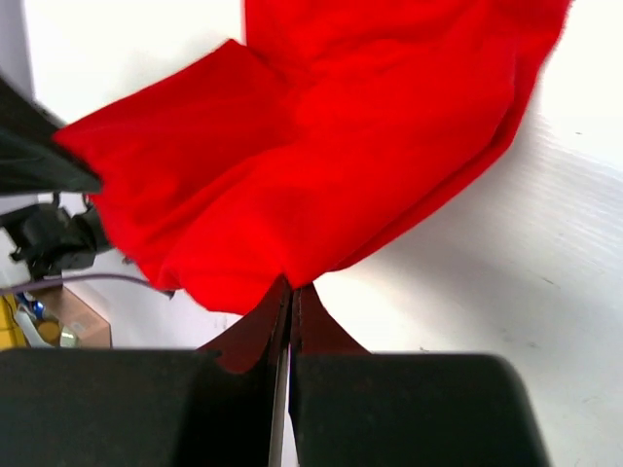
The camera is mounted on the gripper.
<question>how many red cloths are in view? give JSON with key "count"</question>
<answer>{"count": 1}</answer>
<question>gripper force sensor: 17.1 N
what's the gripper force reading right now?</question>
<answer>The gripper force reads 17.1 N.</answer>
<question>Which object has the greater depth, the red cloth seen at column 321, row 146 or the spot at column 385, row 337?</question>
<answer>spot at column 385, row 337</answer>
<question>Give me the range from the camera to the spot at column 154, row 215. In millimetres, please.</question>
<answer>229</answer>
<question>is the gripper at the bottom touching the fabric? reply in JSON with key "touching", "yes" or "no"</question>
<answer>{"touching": "yes"}</answer>
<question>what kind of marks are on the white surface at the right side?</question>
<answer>small faint specks and scuffs</answer>
